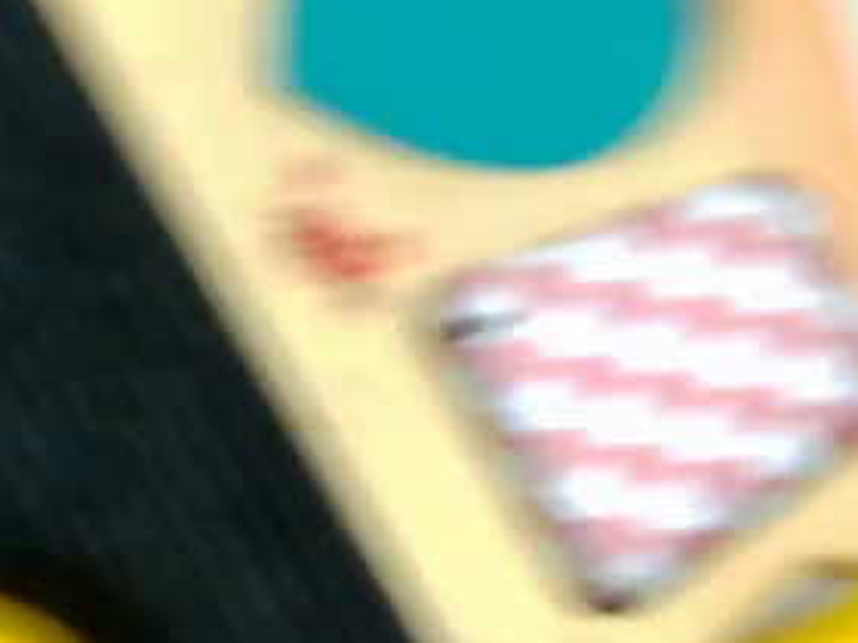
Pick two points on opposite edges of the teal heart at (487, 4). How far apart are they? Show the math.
True span ≈ 3.3 cm
Opposite edges: (293, 4), (696, 4)
Apparent span = 696 - 293 = 403 px
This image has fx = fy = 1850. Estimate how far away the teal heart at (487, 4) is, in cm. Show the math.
Depth = focal length · true span / apparent span = 1850 · 3.3 / 403 = 15.1 cm
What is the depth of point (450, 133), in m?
0.158
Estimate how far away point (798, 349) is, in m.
0.166
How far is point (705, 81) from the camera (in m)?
0.159
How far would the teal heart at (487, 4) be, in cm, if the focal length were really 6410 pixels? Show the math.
Depth = focal length · true span / apparent span = 6410 · 3.3 / 403 = 52.5 cm
